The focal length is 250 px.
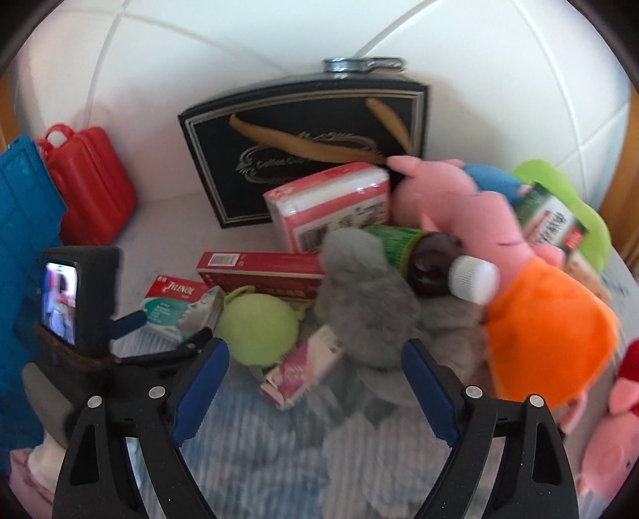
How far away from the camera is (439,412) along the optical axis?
6.7cm

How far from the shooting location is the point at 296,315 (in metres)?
0.204

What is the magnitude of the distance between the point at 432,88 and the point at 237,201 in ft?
1.094

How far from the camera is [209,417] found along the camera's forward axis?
0.573 feet

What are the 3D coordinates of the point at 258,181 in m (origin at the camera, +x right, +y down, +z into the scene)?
(-0.066, -0.108, 0.276)

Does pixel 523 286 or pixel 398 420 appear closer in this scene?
pixel 523 286

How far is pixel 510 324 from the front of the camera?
125mm

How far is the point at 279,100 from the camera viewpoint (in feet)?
0.654

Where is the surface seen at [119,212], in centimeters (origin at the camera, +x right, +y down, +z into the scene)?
(-36.2, -11.0, 34.2)

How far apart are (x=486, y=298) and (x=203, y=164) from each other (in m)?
0.307

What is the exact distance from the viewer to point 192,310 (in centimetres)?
22.9

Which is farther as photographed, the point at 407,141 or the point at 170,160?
the point at 170,160

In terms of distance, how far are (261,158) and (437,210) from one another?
192 mm

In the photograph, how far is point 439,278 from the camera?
0.144 metres

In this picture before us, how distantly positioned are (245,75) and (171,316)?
0.340 metres

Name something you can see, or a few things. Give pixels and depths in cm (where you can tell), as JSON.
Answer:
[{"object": "grey plush", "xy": [368, 300], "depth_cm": 15.5}, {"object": "brown bottle", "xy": [439, 267], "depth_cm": 14.2}, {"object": "black gift box", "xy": [311, 152], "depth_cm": 24.2}, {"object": "Tylenol box", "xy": [179, 304], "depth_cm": 23.5}, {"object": "green plush ball", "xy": [259, 327], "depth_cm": 18.1}, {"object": "red case", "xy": [88, 187]}]

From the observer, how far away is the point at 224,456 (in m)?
0.152

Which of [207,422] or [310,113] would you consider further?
[310,113]
